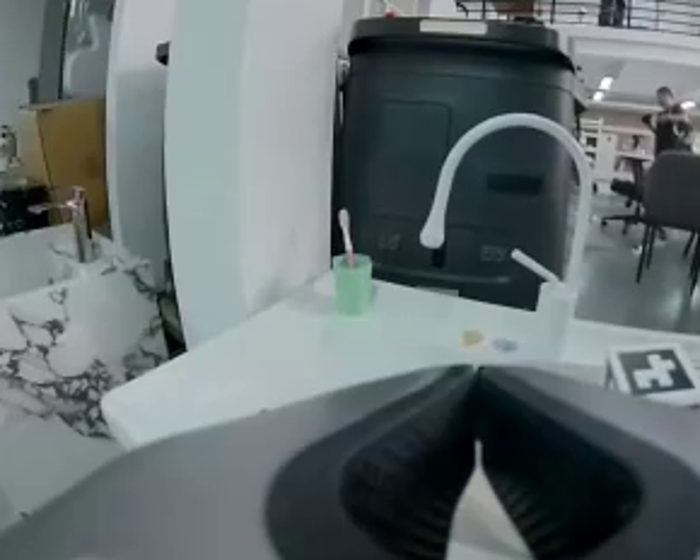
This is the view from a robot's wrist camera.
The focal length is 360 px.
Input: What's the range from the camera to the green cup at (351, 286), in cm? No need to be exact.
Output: 65 centimetres
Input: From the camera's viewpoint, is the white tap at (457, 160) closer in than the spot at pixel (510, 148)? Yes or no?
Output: yes
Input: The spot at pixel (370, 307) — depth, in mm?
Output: 680 millimetres
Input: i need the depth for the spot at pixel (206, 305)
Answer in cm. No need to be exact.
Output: 73 centimetres
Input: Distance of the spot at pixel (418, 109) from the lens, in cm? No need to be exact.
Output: 69 centimetres
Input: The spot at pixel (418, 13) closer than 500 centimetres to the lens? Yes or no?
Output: yes
